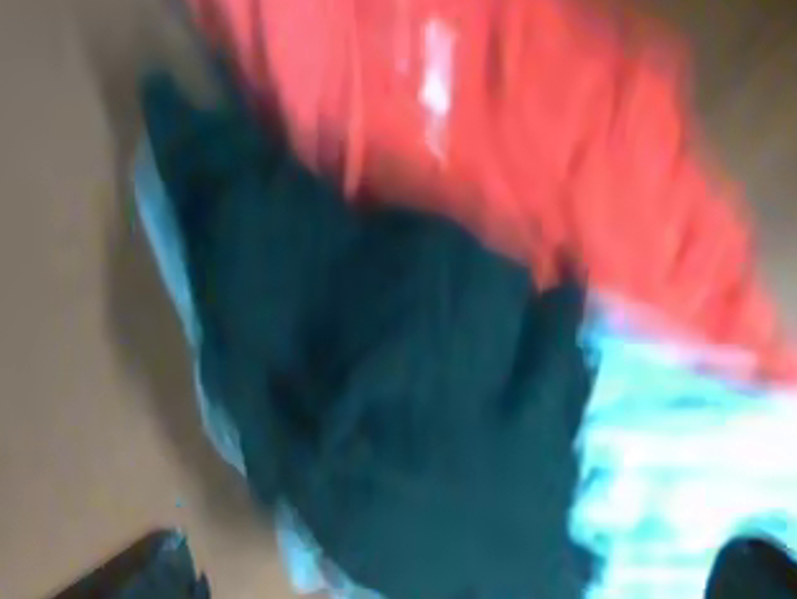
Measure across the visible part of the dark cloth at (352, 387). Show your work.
Physical size ≈ 13.8 cm
Edge pixels: (291, 504), (440, 220)
Size in the image = sqrt((440 - 291)^2 + (504 - 220)^2) = 321 px
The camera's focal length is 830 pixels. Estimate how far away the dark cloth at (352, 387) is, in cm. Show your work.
Distance from the camera = focal length * physical size / size in the image = 830 * 13.8 / 321 = 35.7 cm
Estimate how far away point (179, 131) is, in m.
0.384
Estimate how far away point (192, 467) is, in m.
0.394
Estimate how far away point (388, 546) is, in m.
0.348
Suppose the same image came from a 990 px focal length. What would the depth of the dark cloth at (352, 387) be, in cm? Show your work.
Distance from the camera = focal length * physical size / size in the image = 990 * 13.8 / 321 = 42.6 cm
